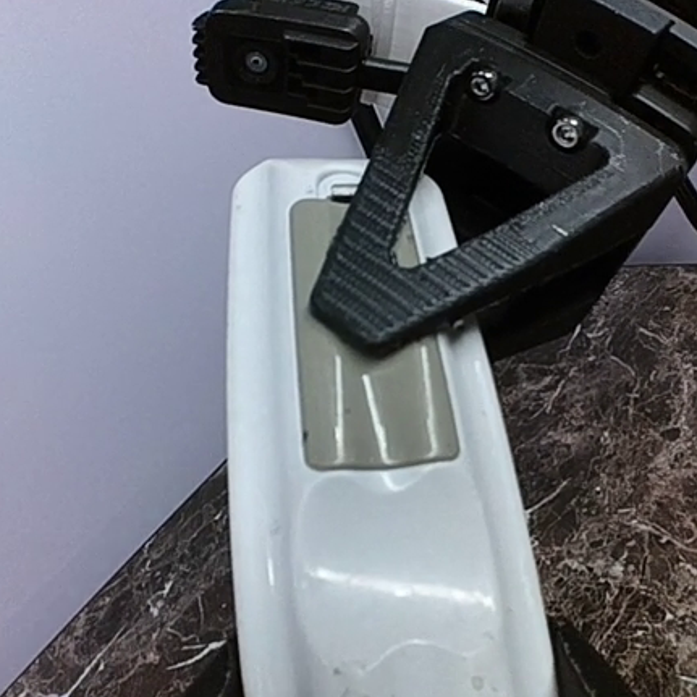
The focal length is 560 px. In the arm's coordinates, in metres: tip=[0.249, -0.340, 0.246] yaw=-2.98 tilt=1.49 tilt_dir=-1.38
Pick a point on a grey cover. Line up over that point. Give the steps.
Grey cover: pixel (374, 388)
Spot straight below the gripper: (406, 648)
Error right in the picture ≈ 0.011 m (measured parallel to the ground, though from here the point appears left of the landing spot)
Error up in the picture ≈ 0.020 m
Picture right, in the arm's axes = (cos(yaw), sin(yaw)) = (cos(-2.98), sin(-2.98)) = (-0.987, -0.161)
Picture up, in the arm's axes = (-sin(yaw), cos(yaw)) = (0.161, -0.987)
Move = error right · picture right + error up · picture up = 0.011 · (-0.987, -0.161) + 0.020 · (0.161, -0.987) = (-0.008, -0.022) m
Goal = tip + move = (0.249, -0.340) + (-0.008, -0.022) = (0.241, -0.362) m
Distance to move = √((-0.008)² + (-0.022)²) = 0.023 m
Lined up to begin with (within 0.02 m)? 0.023 ≥ 0.02, so no
